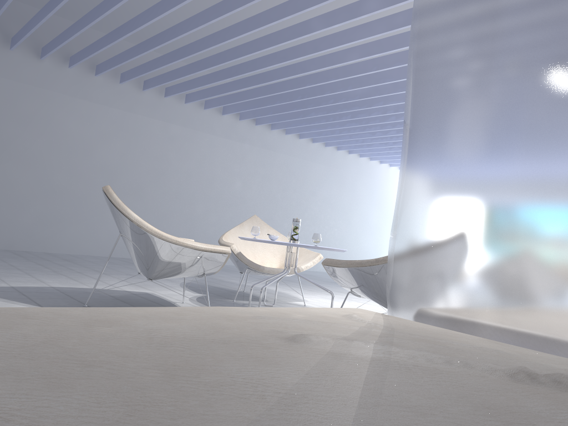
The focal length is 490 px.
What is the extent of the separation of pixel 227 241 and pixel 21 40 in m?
3.61

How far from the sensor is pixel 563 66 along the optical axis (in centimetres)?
116

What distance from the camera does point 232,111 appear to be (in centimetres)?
790

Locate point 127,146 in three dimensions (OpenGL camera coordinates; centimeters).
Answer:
(-226, 96, -709)

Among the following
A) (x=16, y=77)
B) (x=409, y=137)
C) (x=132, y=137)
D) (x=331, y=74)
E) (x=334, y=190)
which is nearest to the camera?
(x=409, y=137)

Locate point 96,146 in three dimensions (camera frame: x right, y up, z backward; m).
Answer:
(-2.59, 0.92, -6.81)

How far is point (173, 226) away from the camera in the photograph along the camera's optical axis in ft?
25.0

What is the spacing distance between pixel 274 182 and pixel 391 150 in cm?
233

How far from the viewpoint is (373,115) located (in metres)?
7.04

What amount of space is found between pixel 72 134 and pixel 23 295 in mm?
3976

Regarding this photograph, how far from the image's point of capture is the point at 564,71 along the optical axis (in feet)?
3.78

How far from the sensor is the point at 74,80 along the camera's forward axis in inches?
259

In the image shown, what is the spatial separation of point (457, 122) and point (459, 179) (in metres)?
0.16

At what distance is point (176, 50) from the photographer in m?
5.75

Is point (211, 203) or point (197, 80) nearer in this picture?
point (197, 80)

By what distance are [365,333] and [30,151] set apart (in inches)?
253

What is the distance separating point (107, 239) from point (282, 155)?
3508mm

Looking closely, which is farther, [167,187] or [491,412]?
[167,187]

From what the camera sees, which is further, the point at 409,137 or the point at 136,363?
the point at 409,137

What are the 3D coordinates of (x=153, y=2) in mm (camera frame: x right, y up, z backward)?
(-1507, 2428, -5673)

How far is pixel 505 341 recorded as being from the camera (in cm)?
120

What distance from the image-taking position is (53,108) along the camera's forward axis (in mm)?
6424

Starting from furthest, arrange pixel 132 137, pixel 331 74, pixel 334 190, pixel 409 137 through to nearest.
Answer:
pixel 334 190 → pixel 132 137 → pixel 331 74 → pixel 409 137
